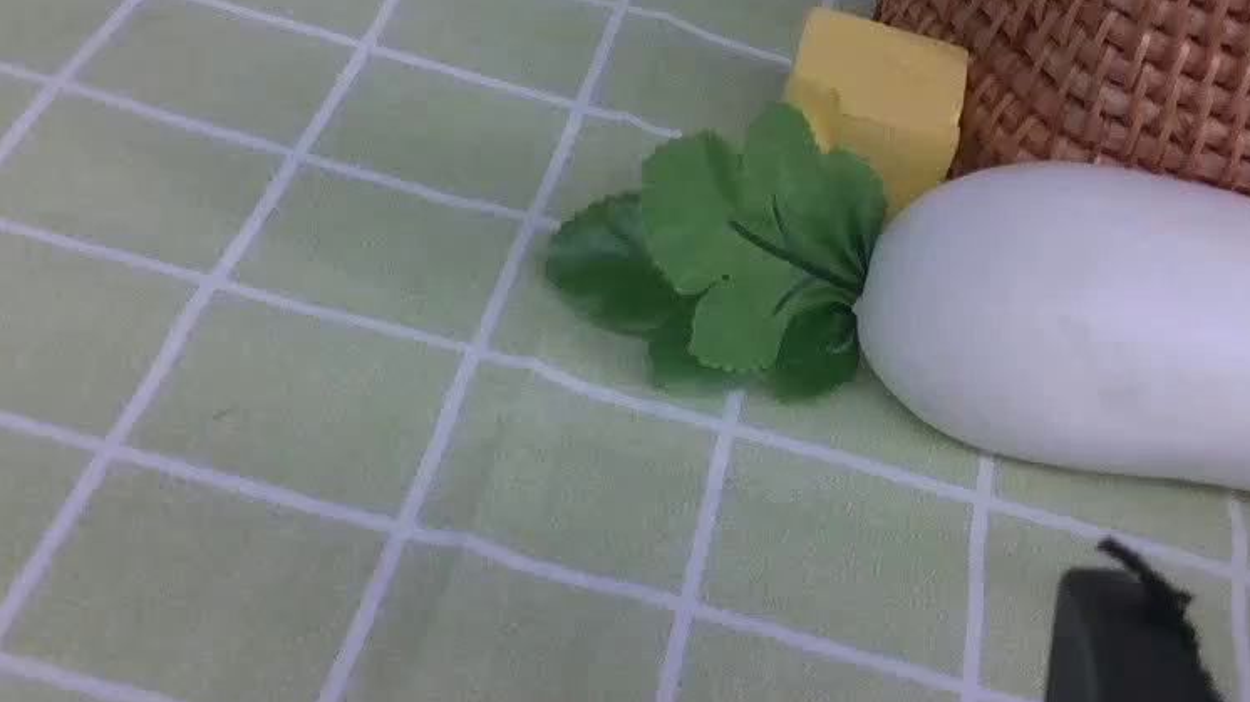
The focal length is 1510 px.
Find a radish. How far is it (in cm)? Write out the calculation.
Position in the image: (1180, 334)
Opposite edges: (1172, 480), (1220, 190)
Span in pixels = √((1220 − 1172)² + (480 − 190)²) = 294 px
Real span ≈ 5.1 cm
Distance from the camera = focal length × real span / span in pixels = 1510 × 5.1 / 294 = 26.2 cm
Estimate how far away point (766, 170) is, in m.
0.27
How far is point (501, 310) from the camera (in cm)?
27.2
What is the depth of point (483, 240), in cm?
28.4
